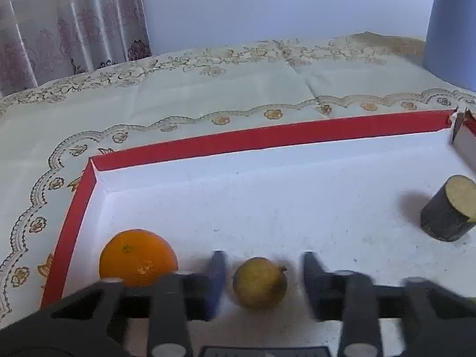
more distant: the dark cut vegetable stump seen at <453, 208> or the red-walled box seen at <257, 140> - the red-walled box
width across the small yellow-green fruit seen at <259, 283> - 27 mm
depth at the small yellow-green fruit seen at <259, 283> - 152 mm
